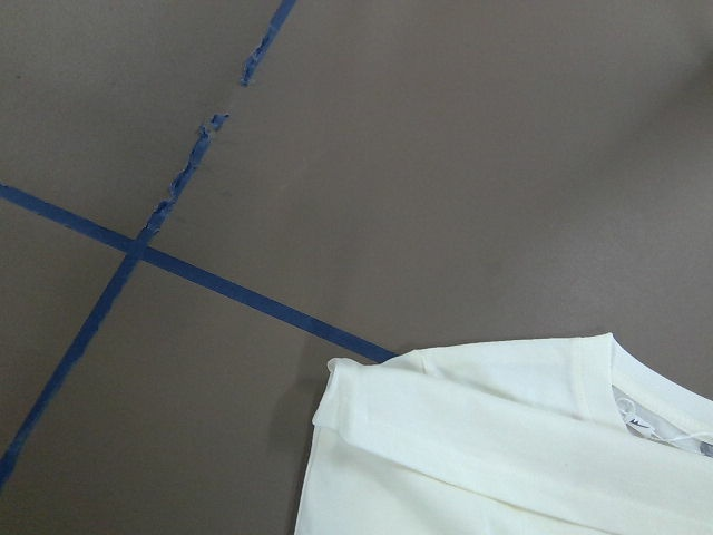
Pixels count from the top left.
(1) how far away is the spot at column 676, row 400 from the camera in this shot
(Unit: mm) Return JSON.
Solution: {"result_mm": 338}
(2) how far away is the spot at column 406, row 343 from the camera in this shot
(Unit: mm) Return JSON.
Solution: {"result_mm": 333}
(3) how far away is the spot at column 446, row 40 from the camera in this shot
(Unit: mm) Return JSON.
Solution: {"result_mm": 411}
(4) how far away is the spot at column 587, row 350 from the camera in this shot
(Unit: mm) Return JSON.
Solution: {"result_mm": 340}
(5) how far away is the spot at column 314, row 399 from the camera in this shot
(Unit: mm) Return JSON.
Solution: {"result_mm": 318}
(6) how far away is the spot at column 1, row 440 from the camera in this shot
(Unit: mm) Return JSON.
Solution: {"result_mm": 295}
